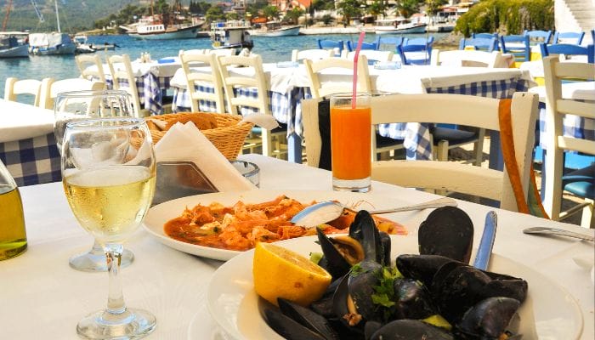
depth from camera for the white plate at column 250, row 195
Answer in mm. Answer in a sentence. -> Seen from the camera, the white plate at column 250, row 195 lies at a depth of 1020 millimetres.
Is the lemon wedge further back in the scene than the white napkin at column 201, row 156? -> no
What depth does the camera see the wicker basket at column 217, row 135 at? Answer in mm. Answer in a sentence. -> The wicker basket at column 217, row 135 is at a depth of 1127 millimetres.
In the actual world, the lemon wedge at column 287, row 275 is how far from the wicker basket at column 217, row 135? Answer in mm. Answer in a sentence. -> The estimated distance from the wicker basket at column 217, row 135 to the lemon wedge at column 287, row 275 is 458 millimetres.
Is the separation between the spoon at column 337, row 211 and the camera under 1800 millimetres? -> yes
